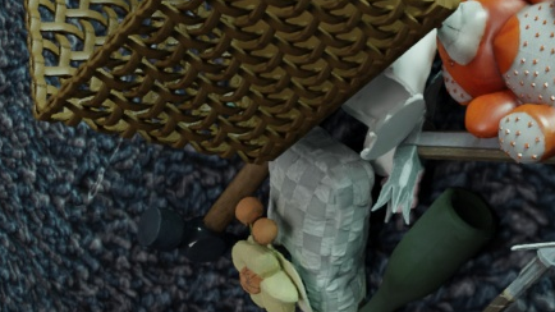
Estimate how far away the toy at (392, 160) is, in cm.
104.8
